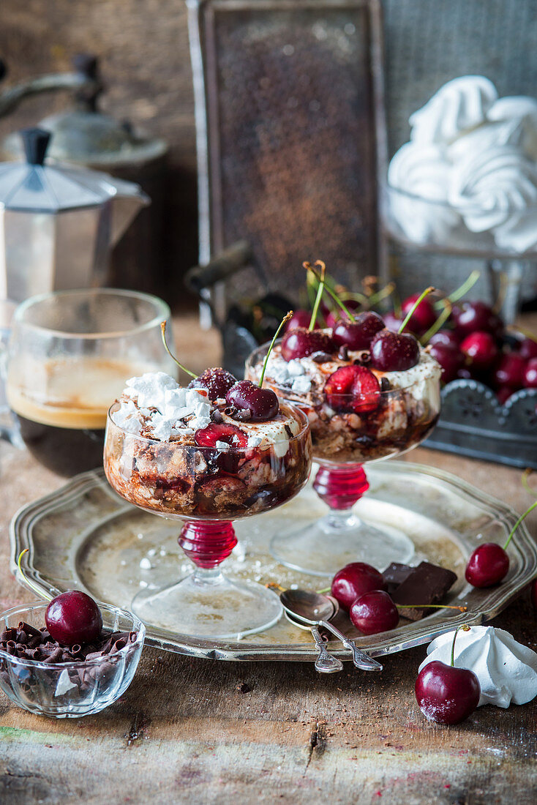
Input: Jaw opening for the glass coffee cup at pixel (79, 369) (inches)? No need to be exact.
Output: Best guess: 3 inches.
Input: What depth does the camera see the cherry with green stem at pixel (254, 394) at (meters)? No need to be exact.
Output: About 0.61 meters.
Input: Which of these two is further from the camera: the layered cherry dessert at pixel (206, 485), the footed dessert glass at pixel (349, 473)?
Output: I'd go with the footed dessert glass.
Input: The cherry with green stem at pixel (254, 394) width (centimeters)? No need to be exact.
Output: Best guess: 2 centimeters.
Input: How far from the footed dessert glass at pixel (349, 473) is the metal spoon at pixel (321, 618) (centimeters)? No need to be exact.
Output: Somewhere around 10 centimeters.
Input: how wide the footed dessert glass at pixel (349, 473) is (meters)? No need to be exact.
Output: I'd say 0.10 meters.
